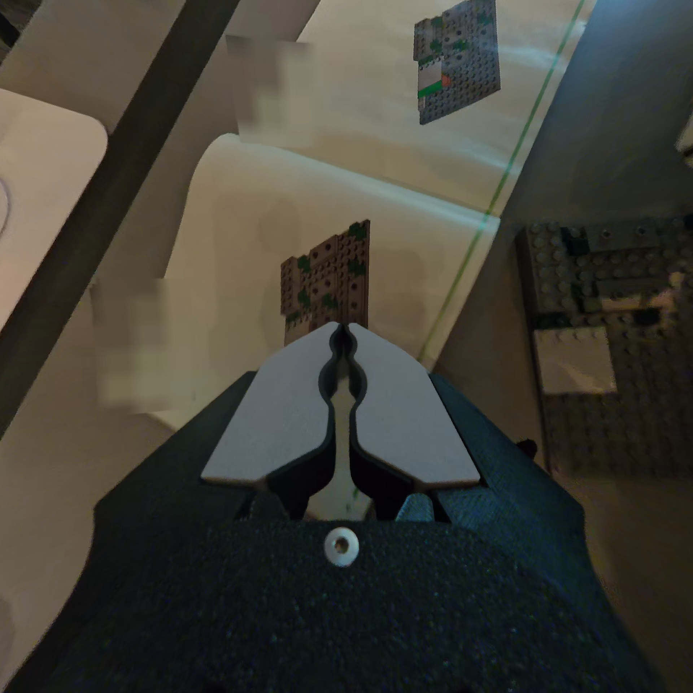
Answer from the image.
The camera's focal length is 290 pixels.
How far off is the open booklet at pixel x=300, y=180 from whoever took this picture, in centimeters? approximately 17.1 cm
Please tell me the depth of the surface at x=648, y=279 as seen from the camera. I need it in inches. approximately 5.8 in
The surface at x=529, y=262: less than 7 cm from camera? no
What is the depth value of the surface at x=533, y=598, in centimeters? approximately 4.4 cm
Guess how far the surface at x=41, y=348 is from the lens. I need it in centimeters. approximately 19.9 cm
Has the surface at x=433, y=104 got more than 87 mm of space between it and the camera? yes
